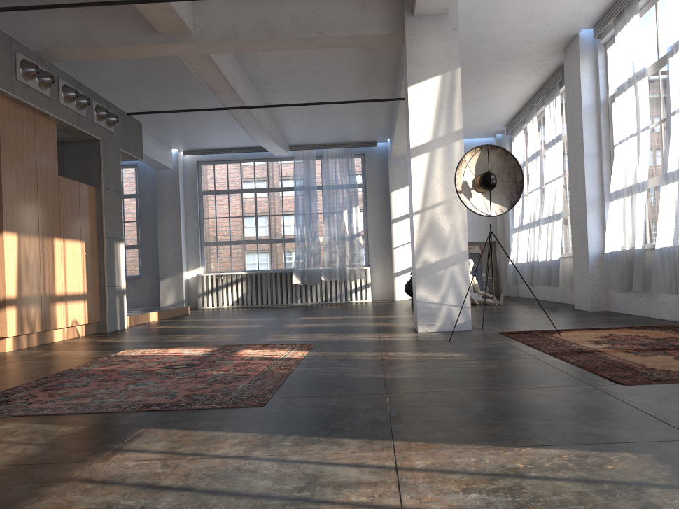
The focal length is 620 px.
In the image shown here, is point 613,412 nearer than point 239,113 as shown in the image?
Yes

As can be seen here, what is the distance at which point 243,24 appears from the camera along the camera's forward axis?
7.11 meters

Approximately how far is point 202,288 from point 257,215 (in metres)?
2.33

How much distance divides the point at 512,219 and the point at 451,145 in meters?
8.33

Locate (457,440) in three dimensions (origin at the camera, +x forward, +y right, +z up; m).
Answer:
(2.33, 0.45, -0.71)

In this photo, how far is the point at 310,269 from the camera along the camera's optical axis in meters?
15.2

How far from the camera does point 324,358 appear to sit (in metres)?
4.93

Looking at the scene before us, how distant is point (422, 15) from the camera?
6847 millimetres

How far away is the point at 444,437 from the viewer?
2.39 metres

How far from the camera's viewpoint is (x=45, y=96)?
7412 millimetres

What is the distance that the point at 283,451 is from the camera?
2307 mm

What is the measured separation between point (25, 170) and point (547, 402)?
250 inches

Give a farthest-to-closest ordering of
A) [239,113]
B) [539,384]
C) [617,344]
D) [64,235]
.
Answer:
[239,113] → [64,235] → [617,344] → [539,384]

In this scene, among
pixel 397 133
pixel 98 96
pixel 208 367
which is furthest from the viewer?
pixel 397 133

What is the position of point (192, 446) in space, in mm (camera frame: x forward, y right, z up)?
(2441, -576, -755)

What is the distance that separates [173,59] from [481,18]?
14.8 feet

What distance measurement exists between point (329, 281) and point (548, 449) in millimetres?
13258

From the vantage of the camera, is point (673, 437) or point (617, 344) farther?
point (617, 344)

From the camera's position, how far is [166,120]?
1281 centimetres

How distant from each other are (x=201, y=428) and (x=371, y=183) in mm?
13350

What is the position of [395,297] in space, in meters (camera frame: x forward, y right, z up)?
(15.24, 1.39, -1.06)

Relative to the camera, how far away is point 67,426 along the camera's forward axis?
290cm

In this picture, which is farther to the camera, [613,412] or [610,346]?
[610,346]
